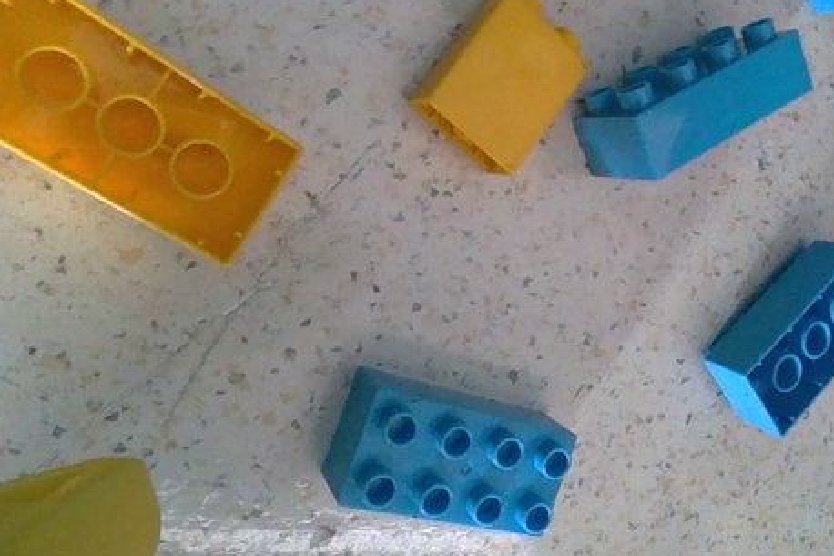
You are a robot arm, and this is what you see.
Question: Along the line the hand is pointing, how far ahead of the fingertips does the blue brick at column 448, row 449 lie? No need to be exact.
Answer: approx. 7 centimetres

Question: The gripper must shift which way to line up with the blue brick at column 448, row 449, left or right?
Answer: left

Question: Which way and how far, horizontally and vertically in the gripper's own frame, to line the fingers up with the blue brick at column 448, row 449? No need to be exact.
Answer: left 1 centimetre / down 6 centimetres

